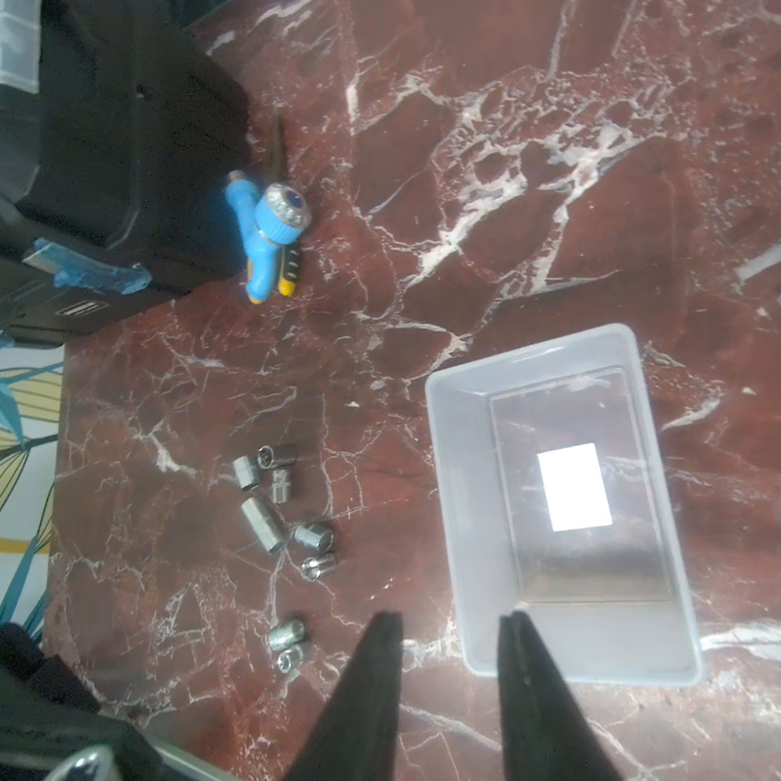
left or right the yellow-and-black-handled screwdriver at (289,270) = left
the yellow-and-black-handled screwdriver at (289,270) distance along gripper axis = 32.1 cm
